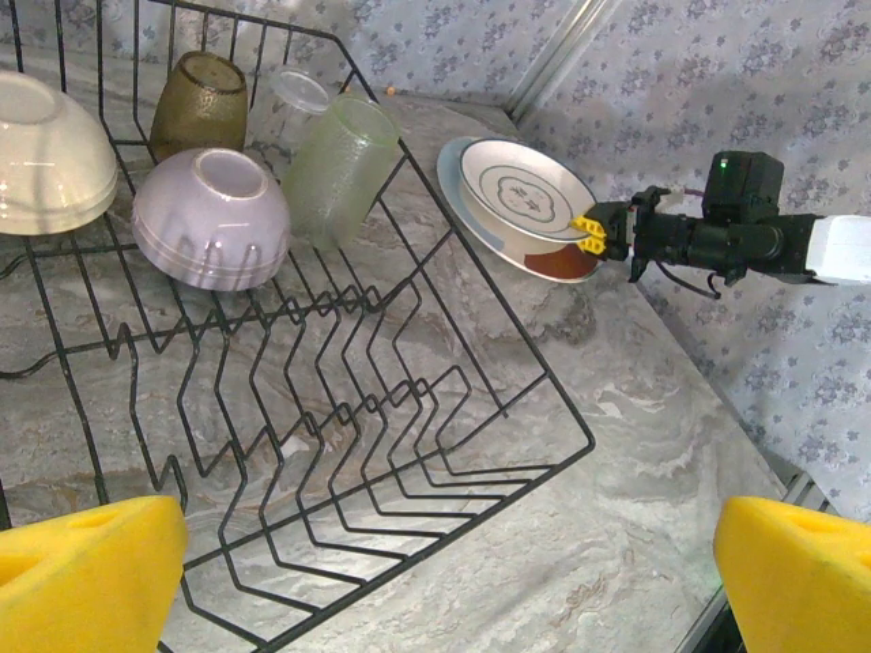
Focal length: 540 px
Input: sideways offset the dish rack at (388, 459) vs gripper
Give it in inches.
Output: 1.8 inches left.
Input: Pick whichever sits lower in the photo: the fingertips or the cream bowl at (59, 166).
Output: The fingertips are lower in the photo.
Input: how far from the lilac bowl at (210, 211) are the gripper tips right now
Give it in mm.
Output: 330 millimetres away.
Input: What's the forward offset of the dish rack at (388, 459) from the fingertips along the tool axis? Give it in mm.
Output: Roughly 265 millimetres.
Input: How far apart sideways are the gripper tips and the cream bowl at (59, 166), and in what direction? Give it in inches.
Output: My estimate is 9.7 inches left.
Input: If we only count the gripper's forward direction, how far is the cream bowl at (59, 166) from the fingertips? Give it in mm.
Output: About 275 millimetres.
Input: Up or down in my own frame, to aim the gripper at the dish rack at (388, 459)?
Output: Move the gripper down.
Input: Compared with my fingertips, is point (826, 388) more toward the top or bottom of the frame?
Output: Point (826, 388) is nearer the top of the frame than the fingertips.
